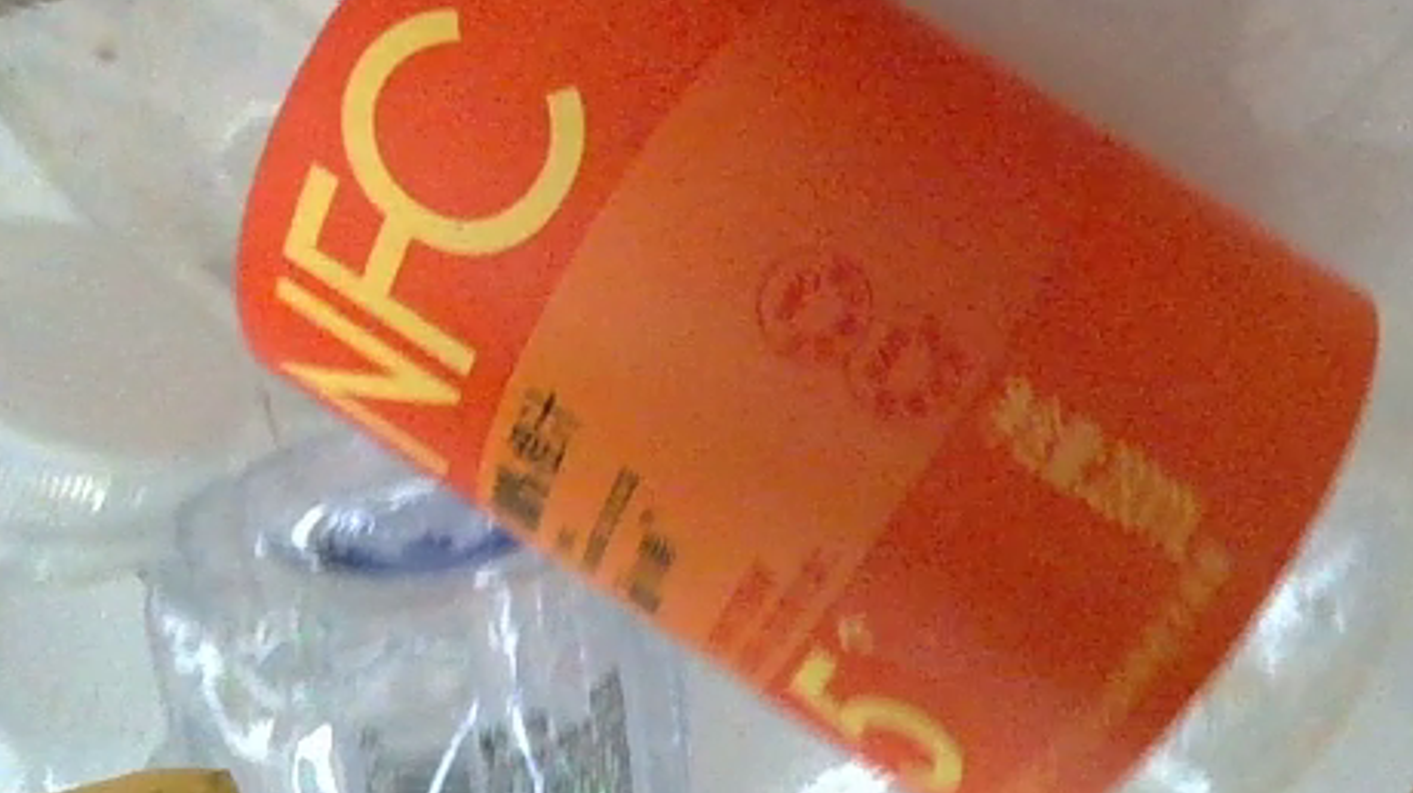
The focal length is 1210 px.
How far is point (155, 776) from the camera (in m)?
0.087
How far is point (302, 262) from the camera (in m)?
0.086
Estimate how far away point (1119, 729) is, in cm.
8.5
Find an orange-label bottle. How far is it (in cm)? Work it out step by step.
Position in the image: (585, 115)
Edges: (337, 16), (1248, 616)
Span in the image = sqrt((1248 - 337)^2 + (616 - 16)^2) = 1091 px
True span ≈ 7.4 cm
Distance from the camera = focal length * true span / span in the image = 1210 * 7.4 / 1091 = 8.2 cm
